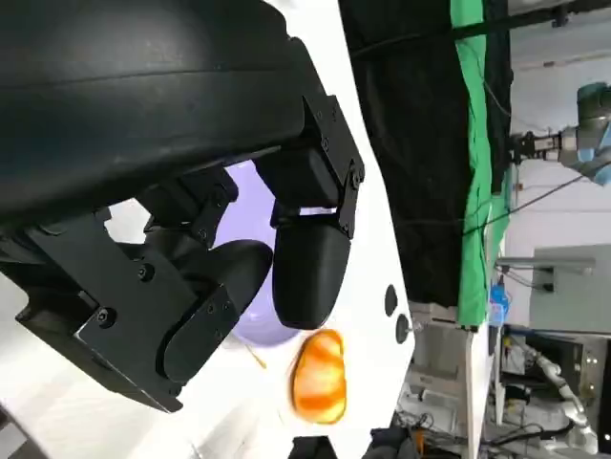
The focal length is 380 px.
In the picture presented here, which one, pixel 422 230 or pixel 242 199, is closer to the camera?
pixel 242 199

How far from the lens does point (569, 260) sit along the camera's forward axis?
4.016ft

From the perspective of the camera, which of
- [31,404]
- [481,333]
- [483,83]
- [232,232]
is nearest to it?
[31,404]

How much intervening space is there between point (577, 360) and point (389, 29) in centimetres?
186.5

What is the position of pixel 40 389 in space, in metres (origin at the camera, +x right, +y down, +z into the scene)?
(-0.143, 0.084, 0.197)

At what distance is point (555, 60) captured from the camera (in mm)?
1596

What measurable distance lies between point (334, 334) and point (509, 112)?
1.043m

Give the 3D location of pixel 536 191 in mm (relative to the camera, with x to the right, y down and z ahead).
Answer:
(1040, -182, 1720)

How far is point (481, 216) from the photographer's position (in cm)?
94.0

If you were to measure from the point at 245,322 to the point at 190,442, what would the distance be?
0.099 metres

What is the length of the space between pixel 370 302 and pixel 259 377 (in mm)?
270

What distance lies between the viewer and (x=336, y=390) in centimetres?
39.0

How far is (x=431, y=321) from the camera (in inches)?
41.31

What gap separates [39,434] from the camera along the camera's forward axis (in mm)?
196

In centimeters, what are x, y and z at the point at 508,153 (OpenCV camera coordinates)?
(63.7, -25.0, 120.3)

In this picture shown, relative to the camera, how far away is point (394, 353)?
2.192 feet

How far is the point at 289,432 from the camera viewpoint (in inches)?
15.37

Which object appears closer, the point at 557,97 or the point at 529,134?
the point at 529,134

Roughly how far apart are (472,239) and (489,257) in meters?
0.237

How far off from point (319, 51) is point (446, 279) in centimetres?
70.0

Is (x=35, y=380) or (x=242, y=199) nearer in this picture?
(x=35, y=380)

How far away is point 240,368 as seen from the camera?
1.080 ft

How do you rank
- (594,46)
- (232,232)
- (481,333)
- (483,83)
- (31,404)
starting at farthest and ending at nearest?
1. (594,46)
2. (481,333)
3. (483,83)
4. (232,232)
5. (31,404)
